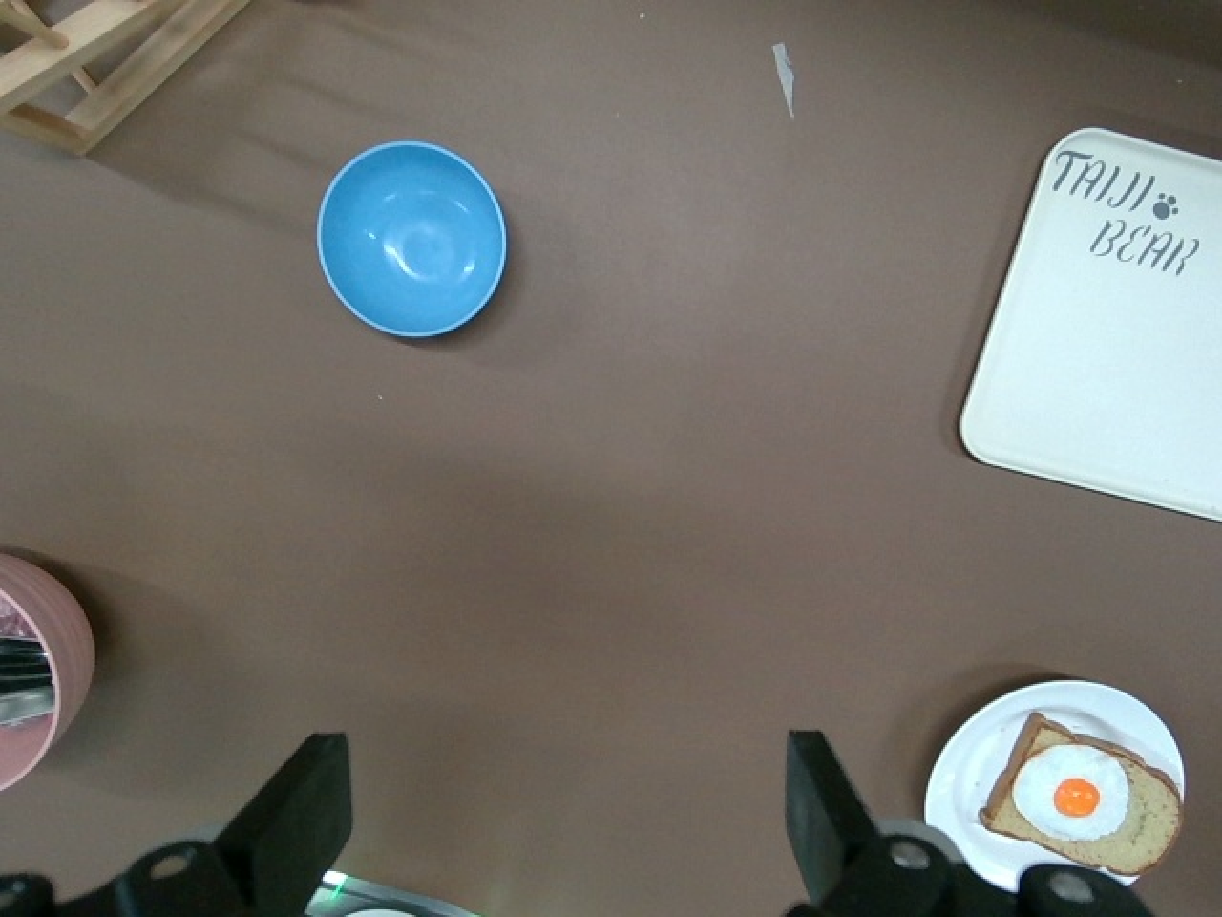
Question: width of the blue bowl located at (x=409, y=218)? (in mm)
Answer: 133 mm

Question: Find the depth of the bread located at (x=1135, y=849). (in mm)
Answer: 597 mm

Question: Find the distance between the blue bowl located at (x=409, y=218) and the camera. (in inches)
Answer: 22 in

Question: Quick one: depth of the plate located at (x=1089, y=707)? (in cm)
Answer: 62 cm

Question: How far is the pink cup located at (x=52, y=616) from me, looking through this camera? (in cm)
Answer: 56 cm

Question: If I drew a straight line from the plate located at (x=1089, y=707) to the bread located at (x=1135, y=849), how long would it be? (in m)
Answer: 0.11 m

